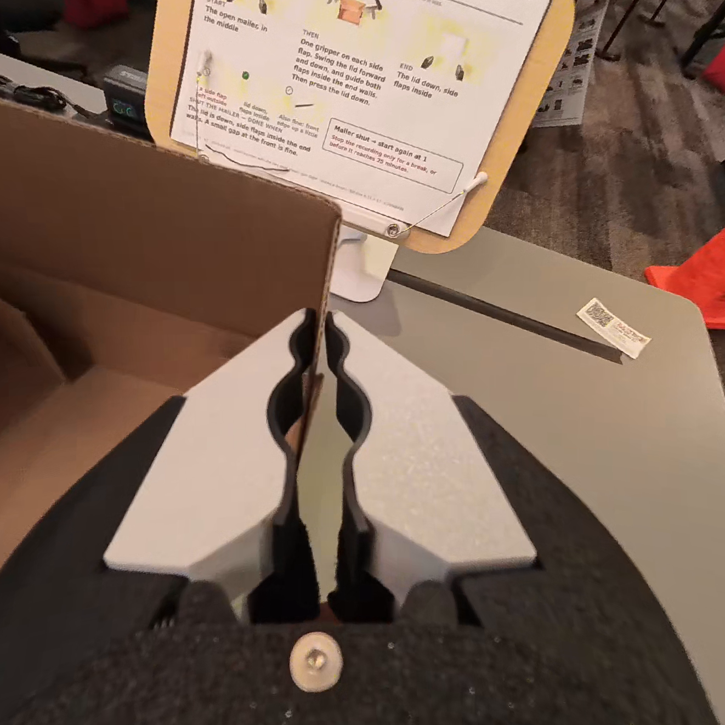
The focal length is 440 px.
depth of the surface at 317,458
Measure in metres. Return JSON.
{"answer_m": 0.413}
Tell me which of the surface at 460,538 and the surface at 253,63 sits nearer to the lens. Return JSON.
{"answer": "surface at 460,538"}
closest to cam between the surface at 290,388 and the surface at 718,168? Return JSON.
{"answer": "surface at 290,388"}
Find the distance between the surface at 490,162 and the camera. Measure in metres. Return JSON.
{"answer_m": 0.405}
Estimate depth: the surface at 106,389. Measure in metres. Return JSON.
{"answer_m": 0.378}
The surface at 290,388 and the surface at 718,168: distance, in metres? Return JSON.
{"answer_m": 3.367}
